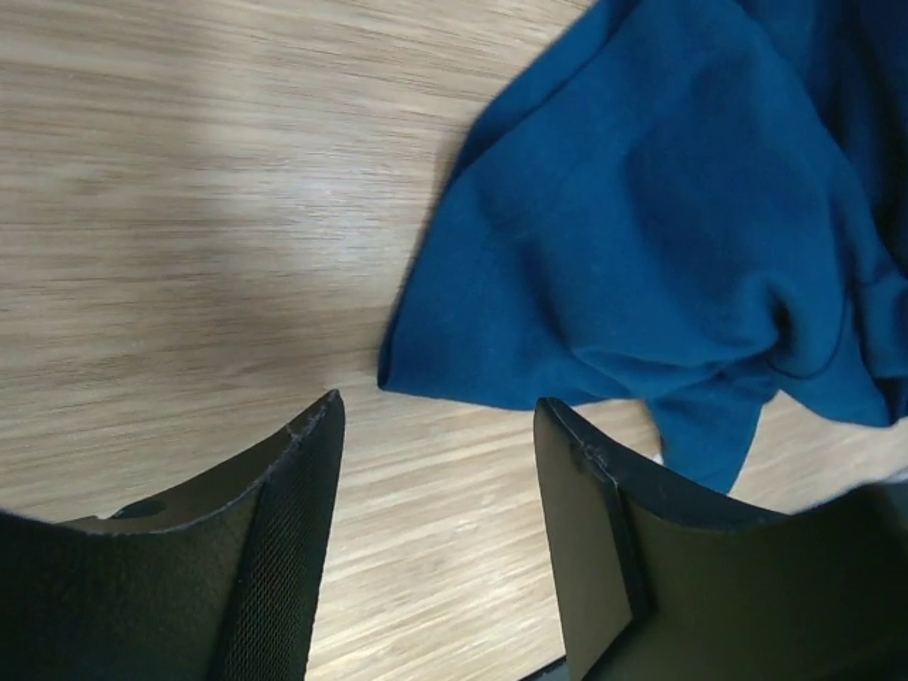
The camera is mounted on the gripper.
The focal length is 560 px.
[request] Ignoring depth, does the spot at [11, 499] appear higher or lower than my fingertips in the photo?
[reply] In the photo, the spot at [11, 499] appears lower than the fingertips.
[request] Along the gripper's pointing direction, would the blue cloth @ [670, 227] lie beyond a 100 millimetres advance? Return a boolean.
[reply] false
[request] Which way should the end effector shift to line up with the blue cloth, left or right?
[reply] The blue cloth? right.
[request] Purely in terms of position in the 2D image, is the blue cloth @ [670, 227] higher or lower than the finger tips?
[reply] In the 2D image, the blue cloth @ [670, 227] appears higher than the finger tips.
